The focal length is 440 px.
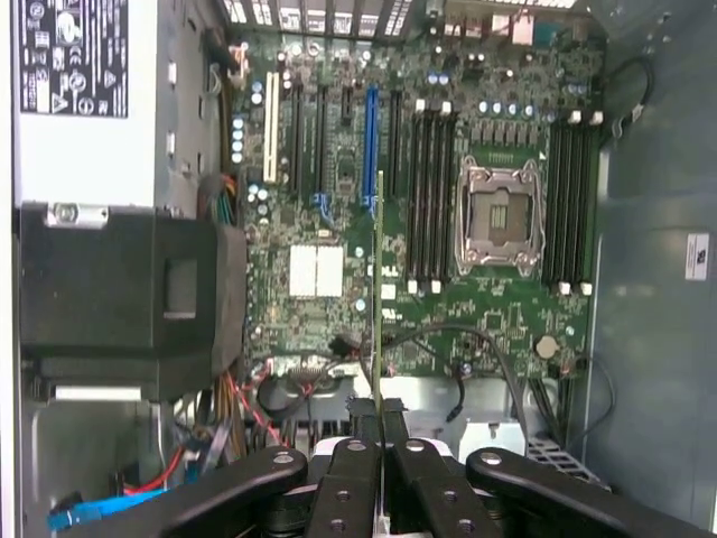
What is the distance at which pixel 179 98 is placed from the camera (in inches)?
10.13

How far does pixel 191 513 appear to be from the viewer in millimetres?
78

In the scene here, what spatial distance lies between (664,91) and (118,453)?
50.2cm

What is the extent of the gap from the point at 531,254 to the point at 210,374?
28.4 cm

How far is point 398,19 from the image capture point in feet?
1.100

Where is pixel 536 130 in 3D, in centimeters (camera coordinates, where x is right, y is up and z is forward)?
(15.7, 12.6, 38.6)

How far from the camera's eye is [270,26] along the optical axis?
1.157 ft

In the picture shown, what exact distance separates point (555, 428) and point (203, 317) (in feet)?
1.112

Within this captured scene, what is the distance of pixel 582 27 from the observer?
1.178 ft

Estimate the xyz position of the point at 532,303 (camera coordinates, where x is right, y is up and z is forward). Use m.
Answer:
(0.158, -0.026, 0.396)

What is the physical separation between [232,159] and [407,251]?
0.163 m

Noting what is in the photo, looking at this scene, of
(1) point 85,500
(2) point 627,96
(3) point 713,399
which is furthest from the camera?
(2) point 627,96

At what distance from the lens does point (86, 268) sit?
0.219 meters

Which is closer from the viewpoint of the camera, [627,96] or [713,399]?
[713,399]

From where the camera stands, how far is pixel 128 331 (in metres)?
0.222

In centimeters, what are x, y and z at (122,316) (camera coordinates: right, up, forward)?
(-11.9, -2.1, 22.1)

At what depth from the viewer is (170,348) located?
0.234 meters

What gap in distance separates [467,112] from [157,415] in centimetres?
33.2

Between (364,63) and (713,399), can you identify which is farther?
(364,63)

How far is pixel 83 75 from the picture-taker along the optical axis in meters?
0.215

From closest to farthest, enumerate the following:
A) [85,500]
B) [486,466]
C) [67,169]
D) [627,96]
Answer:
[486,466] → [67,169] → [85,500] → [627,96]

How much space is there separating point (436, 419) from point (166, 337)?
267 mm

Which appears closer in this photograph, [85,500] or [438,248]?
[85,500]
